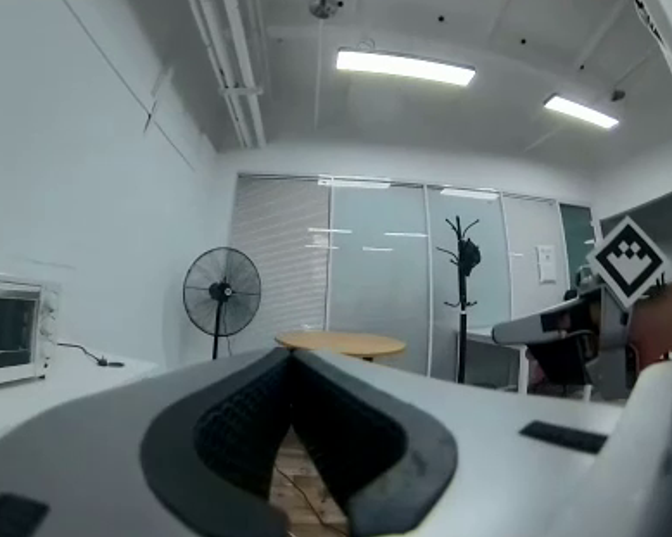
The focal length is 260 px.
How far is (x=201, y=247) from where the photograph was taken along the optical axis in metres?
2.39

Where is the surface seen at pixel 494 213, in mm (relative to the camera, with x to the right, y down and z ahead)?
(1957, -611, 2999)

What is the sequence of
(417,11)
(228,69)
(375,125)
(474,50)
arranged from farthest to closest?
(375,125) → (474,50) → (417,11) → (228,69)

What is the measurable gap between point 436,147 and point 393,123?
607mm

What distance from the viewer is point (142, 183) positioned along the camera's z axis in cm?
131.2

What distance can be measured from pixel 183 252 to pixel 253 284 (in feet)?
2.25

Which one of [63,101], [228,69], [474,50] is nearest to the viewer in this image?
[63,101]

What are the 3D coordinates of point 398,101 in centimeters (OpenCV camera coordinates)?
(86.1, -207.2, 290.2)

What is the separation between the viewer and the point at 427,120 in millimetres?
2971

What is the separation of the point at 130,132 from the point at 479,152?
3.72 meters

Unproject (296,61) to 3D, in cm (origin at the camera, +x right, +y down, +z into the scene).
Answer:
(-35.9, -226.5, 229.5)

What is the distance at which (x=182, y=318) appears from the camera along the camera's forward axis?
2120 mm

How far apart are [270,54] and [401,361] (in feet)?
11.60

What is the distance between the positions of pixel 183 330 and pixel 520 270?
375.5 centimetres

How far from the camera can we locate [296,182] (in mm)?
2683

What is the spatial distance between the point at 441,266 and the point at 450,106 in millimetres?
2121

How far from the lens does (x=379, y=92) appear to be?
2.86m

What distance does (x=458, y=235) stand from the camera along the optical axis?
2.06 m

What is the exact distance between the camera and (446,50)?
209.4 cm

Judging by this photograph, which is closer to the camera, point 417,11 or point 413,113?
point 417,11

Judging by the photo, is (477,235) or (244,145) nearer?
(244,145)

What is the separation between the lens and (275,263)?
2574mm

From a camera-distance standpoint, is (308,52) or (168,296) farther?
(308,52)
